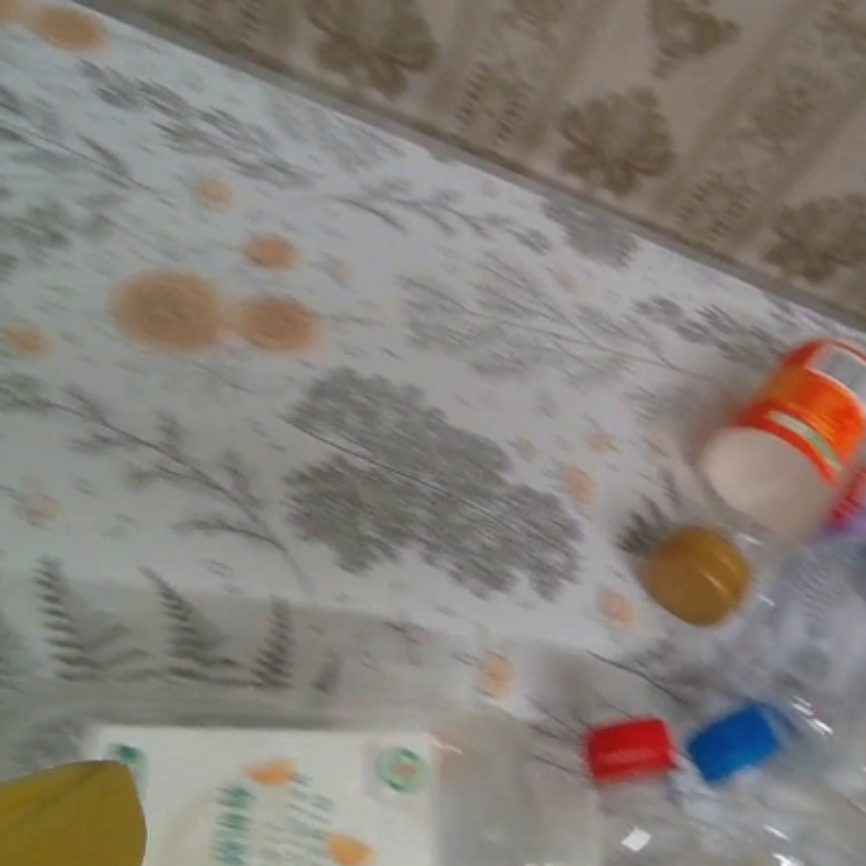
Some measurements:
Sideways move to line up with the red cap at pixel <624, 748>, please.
2.9 cm to the right.
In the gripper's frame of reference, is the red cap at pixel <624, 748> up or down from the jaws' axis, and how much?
11.5 cm down.
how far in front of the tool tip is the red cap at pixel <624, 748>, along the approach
13.1 cm.
